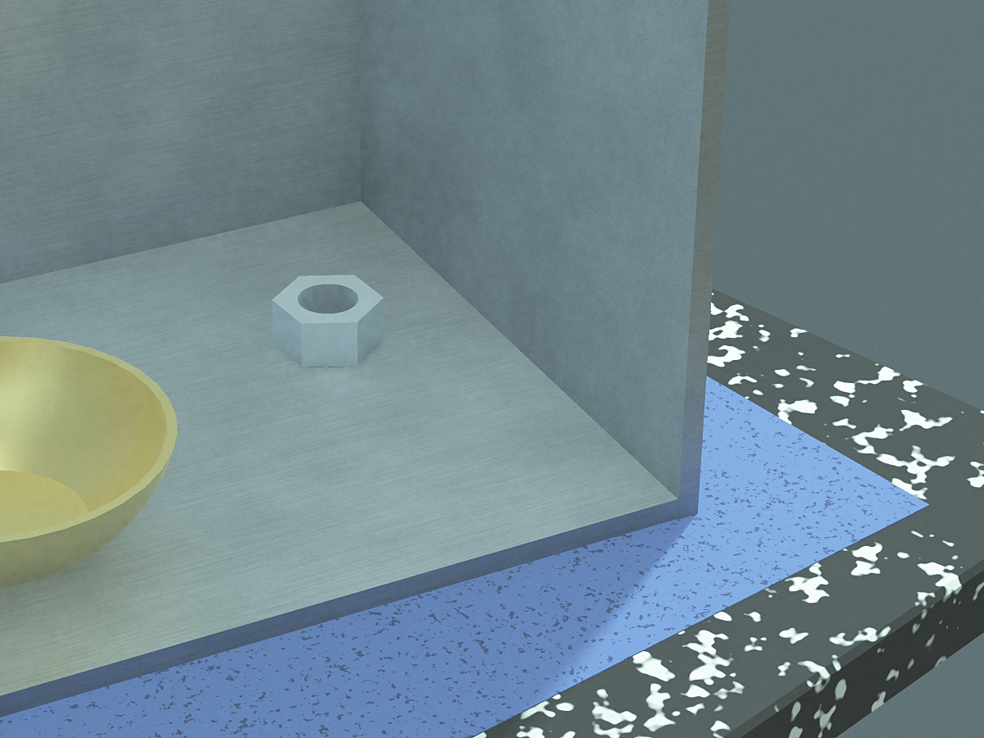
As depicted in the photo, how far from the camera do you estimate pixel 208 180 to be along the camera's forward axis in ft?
3.436

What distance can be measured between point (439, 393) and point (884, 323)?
197.1 cm

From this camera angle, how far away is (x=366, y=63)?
105.0 centimetres

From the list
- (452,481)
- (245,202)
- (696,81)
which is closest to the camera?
(696,81)

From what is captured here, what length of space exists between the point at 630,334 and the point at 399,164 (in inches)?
6.24

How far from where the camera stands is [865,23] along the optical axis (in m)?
3.511

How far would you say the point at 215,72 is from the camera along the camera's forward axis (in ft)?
3.373

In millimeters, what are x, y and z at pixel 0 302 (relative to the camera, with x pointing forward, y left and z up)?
(1014, 168, 23)

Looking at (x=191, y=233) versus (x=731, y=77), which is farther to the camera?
(x=731, y=77)

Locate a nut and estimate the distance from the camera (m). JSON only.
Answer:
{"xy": [328, 321], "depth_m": 0.973}

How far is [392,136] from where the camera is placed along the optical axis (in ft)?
3.428

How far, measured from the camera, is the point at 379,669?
0.851 m

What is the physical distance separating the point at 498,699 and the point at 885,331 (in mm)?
2084

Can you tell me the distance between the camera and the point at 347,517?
905mm

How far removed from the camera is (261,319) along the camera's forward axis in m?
1.008

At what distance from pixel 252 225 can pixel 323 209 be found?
1.11 inches

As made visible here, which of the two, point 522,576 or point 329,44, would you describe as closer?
point 522,576

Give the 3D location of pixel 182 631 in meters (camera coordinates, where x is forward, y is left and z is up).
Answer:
(0.853, 0.089, -0.075)
